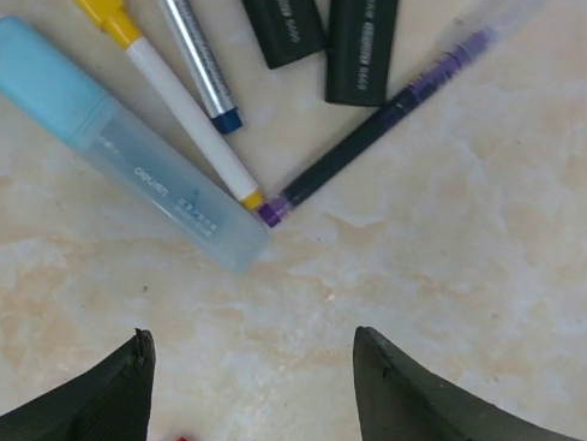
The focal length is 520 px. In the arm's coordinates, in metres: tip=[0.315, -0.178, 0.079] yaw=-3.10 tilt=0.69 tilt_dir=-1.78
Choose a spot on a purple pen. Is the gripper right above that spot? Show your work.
Purple pen: pixel (389, 109)
Spot straight below the gripper: (223, 286)
Error right in the picture ≈ 0.064 m
Error up in the picture ≈ 0.070 m
Picture right, in the arm's axes = (cos(yaw), sin(yaw)) = (cos(-3.10), sin(-3.10)) = (-0.999, -0.042)
Picture up, in the arm's axes = (-sin(yaw), cos(yaw)) = (0.042, -0.999)
Move = error right · picture right + error up · picture up = 0.064 · (-0.999, -0.042) + 0.070 · (0.042, -0.999) = (-0.061, -0.073) m
Goal = tip + move = (0.315, -0.178) + (-0.061, -0.073) = (0.254, -0.251) m
Distance to move = √((-0.061)² + (-0.073)²) = 0.095 m
Lined up (within 0.02 m)? 0.095 ≥ 0.02, so no
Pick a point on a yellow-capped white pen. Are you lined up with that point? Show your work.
Yellow-capped white pen: pixel (159, 67)
Spot straight below the gripper: (223, 286)
Error right in the picture ≈ -0.025 m
Error up in the picture ≈ 0.082 m
Picture right, in the arm's axes = (cos(yaw), sin(yaw)) = (cos(-3.10), sin(-3.10)) = (-0.999, -0.042)
Picture up, in the arm's axes = (-sin(yaw), cos(yaw)) = (0.042, -0.999)
Move = error right · picture right + error up · picture up = -0.025 · (-0.999, -0.042) + 0.082 · (0.042, -0.999) = (0.028, -0.081) m
Goal = tip + move = (0.315, -0.178) + (0.028, -0.081) = (0.343, -0.259) m
Distance to move = √(0.028² + (-0.081)²) = 0.086 m
Lined up (within 0.02 m)? 0.086 ≥ 0.02, so no
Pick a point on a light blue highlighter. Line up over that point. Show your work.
Light blue highlighter: pixel (112, 141)
Spot straight below the gripper: (223, 286)
Error right in the picture ≈ -0.041 m
Error up in the picture ≈ 0.057 m
Picture right, in the arm's axes = (cos(yaw), sin(yaw)) = (cos(-3.10), sin(-3.10)) = (-0.999, -0.042)
Picture up, in the arm's axes = (-sin(yaw), cos(yaw)) = (0.042, -0.999)
Move = error right · picture right + error up · picture up = -0.041 · (-0.999, -0.042) + 0.057 · (0.042, -0.999) = (0.043, -0.055) m
Goal = tip + move = (0.315, -0.178) + (0.043, -0.055) = (0.358, -0.233) m
Distance to move = √(0.043² + (-0.055)²) = 0.070 m
Already lined up (within 0.02 m)? 0.070 ≥ 0.02, so no
